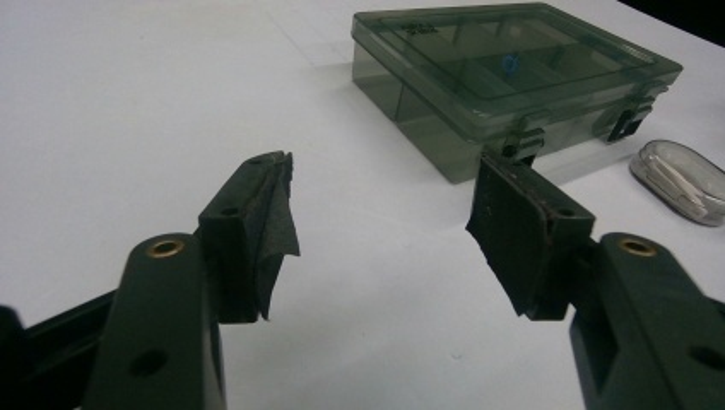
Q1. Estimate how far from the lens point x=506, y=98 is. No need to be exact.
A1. It's 20 centimetres away.

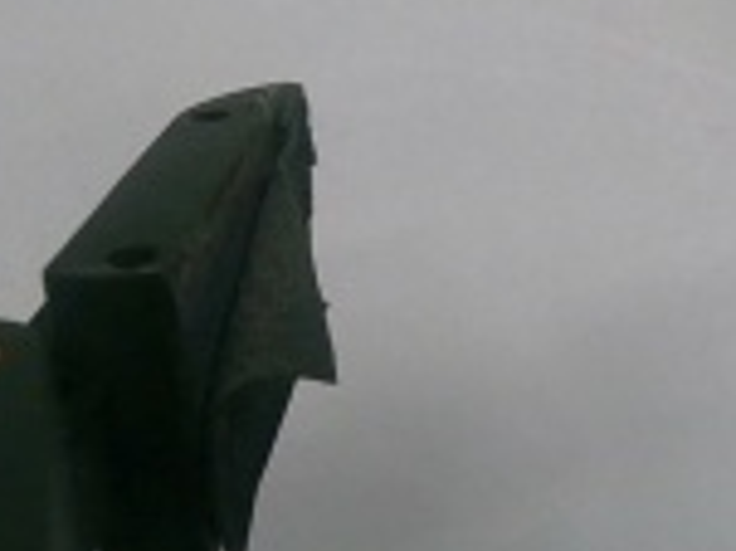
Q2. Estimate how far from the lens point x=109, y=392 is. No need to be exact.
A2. It's 8 centimetres away.

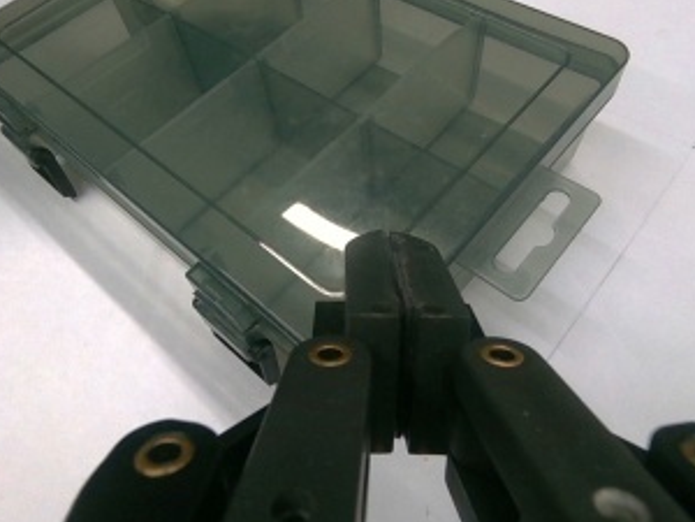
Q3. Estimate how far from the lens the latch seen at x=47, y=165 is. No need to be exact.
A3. It's 18 centimetres away.

